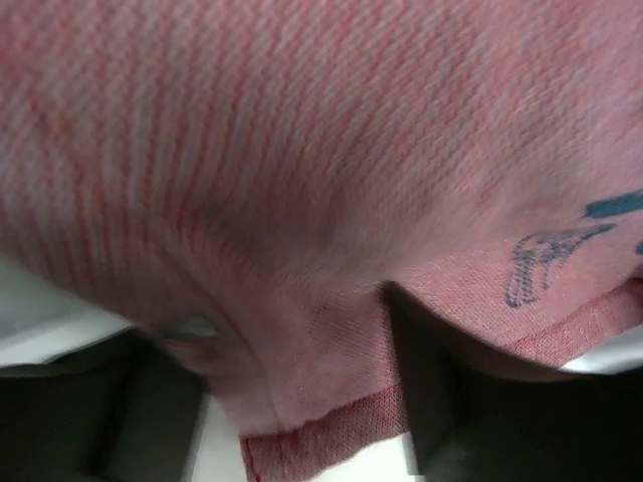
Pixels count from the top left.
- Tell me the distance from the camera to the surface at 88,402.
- Around 0.062 metres
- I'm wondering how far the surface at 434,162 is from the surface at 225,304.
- Around 0.065 metres
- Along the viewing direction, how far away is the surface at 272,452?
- Around 0.156 metres
